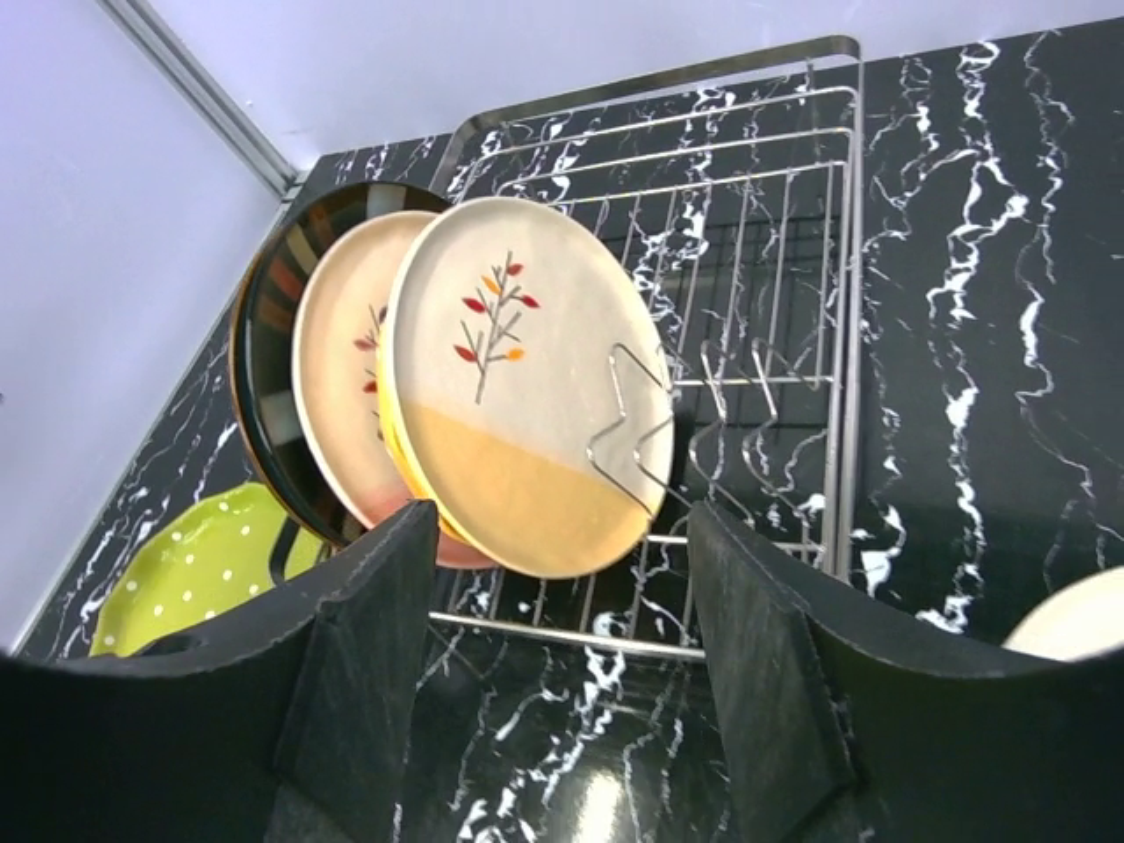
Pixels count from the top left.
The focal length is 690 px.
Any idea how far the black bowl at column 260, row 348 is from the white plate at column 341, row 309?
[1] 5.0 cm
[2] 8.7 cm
[1] 5.0 cm
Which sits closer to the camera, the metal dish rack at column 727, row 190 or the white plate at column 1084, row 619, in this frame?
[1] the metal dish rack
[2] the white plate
[2] the white plate
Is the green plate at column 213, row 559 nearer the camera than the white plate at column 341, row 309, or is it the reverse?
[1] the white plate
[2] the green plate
[1] the white plate
